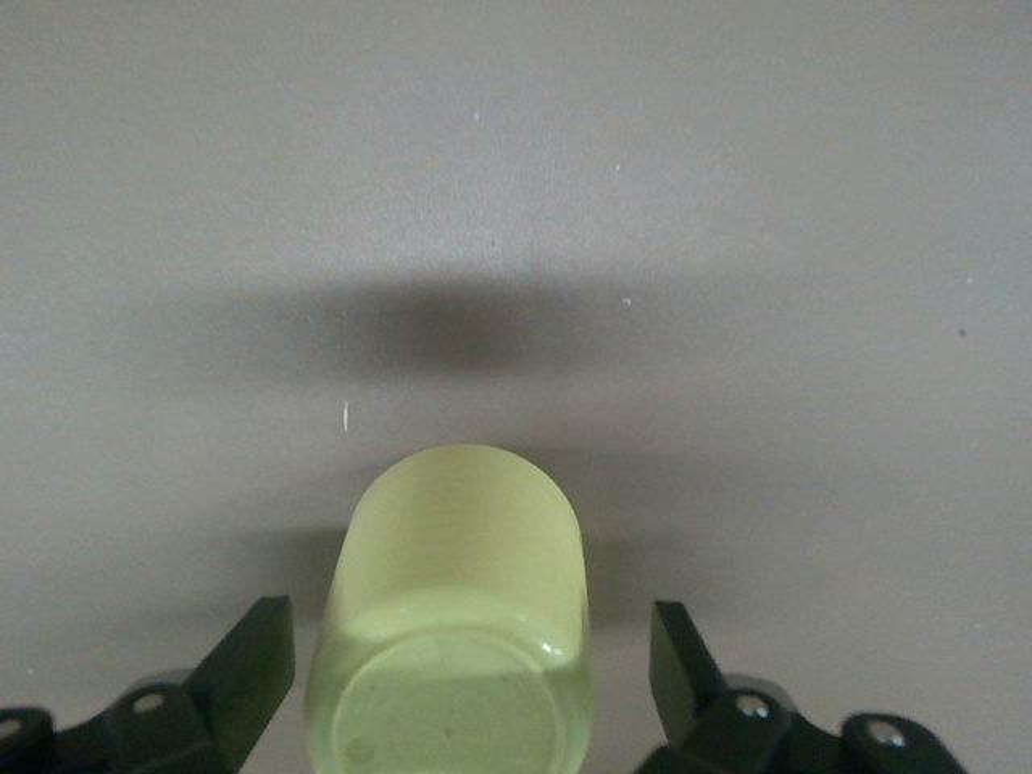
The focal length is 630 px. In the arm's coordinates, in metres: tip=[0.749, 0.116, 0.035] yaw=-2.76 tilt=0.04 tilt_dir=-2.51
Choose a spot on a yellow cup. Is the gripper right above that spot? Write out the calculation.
Yellow cup: at (460, 565)
Going straight down, the gripper lands at: (478, 616)
Gap right in the image ≈ -0.003 m
Gap up in the image ≈ 0.028 m
Image right, in the arm's axes = (cos(yaw), sin(yaw)) = (cos(-2.76), sin(-2.76)) = (-0.928, -0.372)
Image up, in the arm's axes = (-sin(yaw), cos(yaw)) = (0.372, -0.928)
Move = gap right × image right + gap up × image up = -0.003 × (-0.928, -0.372) + 0.028 × (0.372, -0.928) = (0.013, -0.025) m
Goal = tip + move = (0.749, 0.116) + (0.013, -0.025) = (0.762, 0.091) m
Length of the move = √(0.013² + (-0.025)²) = 0.028 m
Lined up (within 0.02 m)? 0.028 ≥ 0.02, so no
